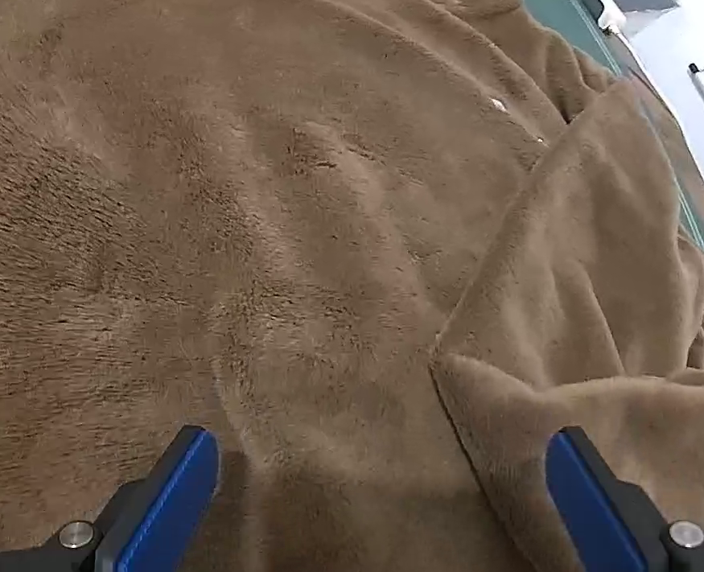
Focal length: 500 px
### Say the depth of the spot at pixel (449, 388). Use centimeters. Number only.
16.7

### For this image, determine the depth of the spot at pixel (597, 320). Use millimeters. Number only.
208

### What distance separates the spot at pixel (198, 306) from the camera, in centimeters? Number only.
14.5

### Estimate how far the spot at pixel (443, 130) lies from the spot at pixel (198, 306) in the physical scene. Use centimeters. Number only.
15.3

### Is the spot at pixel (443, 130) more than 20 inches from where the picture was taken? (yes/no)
no

